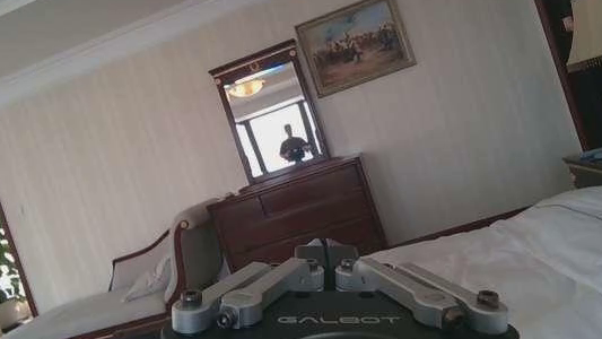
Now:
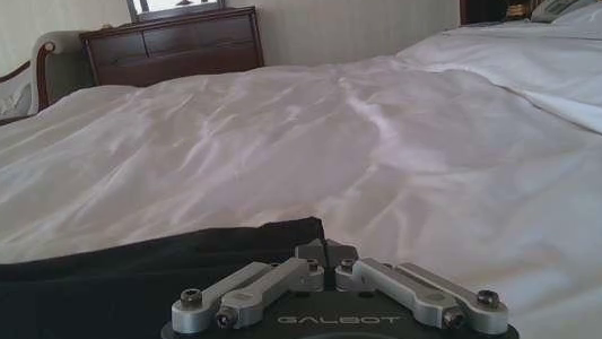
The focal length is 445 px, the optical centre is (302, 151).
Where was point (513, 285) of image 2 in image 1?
out of view
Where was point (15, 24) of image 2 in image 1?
[155, 200]
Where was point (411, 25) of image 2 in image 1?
[521, 141]
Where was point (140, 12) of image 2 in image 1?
[256, 174]
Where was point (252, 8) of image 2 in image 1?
[356, 159]
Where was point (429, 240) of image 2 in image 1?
out of view
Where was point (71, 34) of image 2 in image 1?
[201, 208]
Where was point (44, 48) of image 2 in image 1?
[180, 226]
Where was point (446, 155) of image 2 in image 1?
out of view
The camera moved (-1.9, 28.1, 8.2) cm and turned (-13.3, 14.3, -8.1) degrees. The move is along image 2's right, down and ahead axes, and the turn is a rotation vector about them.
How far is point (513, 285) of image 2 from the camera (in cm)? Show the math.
Same point in image 1: out of view, so can't triangulate
Depth by eye ≈ 27.3 cm
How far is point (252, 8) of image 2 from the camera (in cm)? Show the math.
Same point in image 1: (356, 159)
Lens distortion: small
Without the rotation = (356, 159) rotated by (13.3, -14.3, 8.1) degrees = (250, 54)
Shift in y = 54 - 8 = 46 px
Pixels from centre = 54 - 151 = -97 px
Depth = (focal length · move down - pixels from centre · move ahead) / shift = (445 · 28.1 - (-97) · 8.2) / 46 = (12504.5 - (-795.4)) / 46 = 13299.9 / 46 = 289.1 cm
